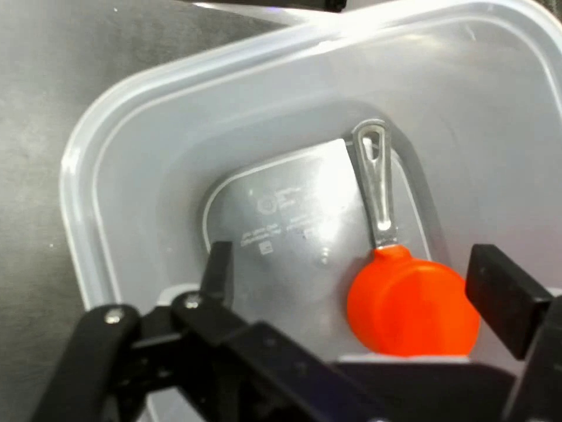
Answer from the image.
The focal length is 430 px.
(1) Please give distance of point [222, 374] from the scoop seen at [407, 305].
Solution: 0.125 m
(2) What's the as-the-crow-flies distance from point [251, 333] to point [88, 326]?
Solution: 0.039 m
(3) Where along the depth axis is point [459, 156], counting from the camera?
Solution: 0.226 m
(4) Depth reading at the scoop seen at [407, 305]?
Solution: 0.197 m
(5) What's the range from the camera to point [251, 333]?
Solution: 0.093 m
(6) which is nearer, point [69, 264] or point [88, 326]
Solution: Point [88, 326]
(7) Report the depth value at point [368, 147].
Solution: 0.224 m
